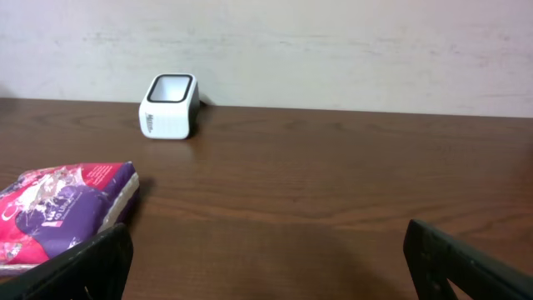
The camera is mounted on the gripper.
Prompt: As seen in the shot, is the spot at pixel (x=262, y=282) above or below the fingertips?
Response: below

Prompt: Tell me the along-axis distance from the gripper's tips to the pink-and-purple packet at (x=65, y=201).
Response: 14.4cm

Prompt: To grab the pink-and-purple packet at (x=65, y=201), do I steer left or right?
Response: left

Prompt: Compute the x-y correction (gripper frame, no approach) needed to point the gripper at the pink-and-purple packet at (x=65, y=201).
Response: left 19.6cm, down 8.4cm

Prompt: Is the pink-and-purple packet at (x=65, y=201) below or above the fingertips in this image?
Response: above

